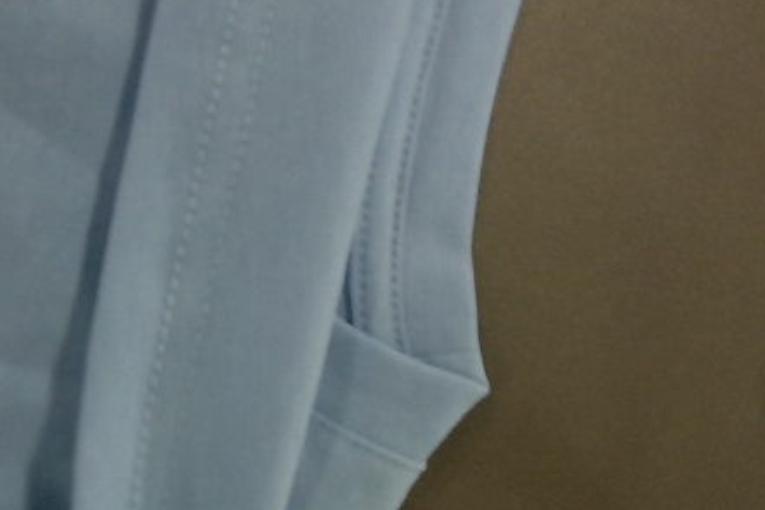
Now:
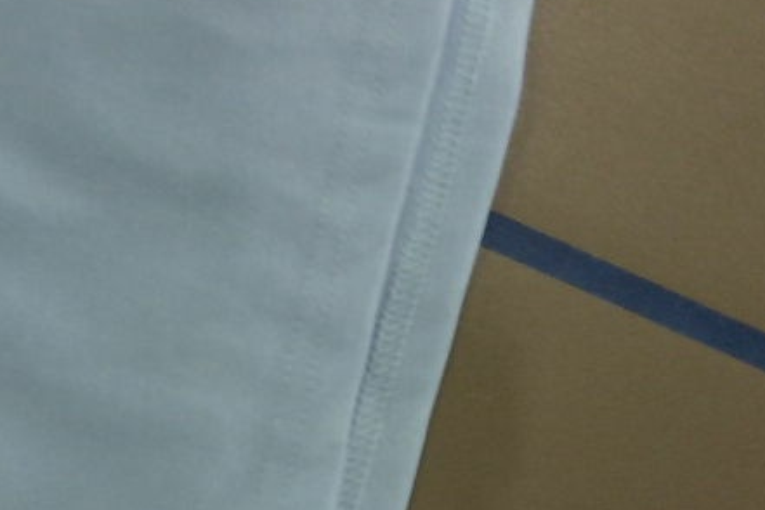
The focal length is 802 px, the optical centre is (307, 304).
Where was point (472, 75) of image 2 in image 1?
out of view
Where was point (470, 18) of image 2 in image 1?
out of view
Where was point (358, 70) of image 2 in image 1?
out of view
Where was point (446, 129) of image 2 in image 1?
out of view
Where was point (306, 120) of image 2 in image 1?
out of view
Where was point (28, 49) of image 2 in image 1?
out of view
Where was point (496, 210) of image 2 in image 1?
out of view
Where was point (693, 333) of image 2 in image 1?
out of view
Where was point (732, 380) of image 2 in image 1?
out of view
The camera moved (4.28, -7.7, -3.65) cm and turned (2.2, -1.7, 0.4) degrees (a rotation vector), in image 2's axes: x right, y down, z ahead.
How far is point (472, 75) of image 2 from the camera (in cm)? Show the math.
Match in image 1: out of view, so can't triangulate
Depth ~ 20.4 cm
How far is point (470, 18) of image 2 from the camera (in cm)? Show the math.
Match in image 1: out of view, so can't triangulate
Depth ~ 20.4 cm
